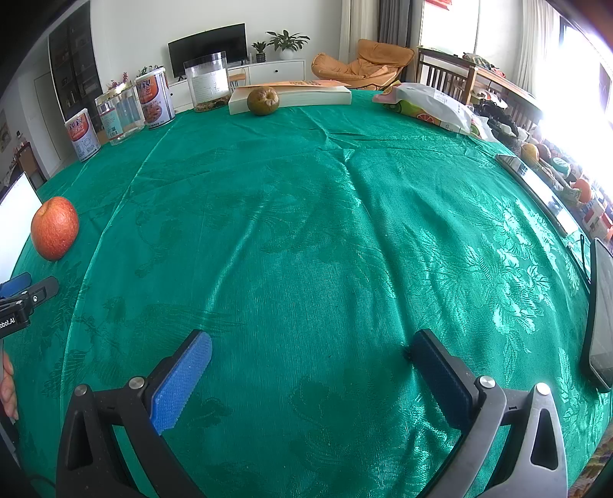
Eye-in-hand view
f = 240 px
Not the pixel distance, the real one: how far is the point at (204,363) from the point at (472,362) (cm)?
14.1
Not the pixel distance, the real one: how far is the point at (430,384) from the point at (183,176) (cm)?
26.2
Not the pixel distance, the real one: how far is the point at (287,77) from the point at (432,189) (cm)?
267.4
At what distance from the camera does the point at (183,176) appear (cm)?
20.6
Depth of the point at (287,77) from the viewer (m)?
1.974
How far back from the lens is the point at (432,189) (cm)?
18.9
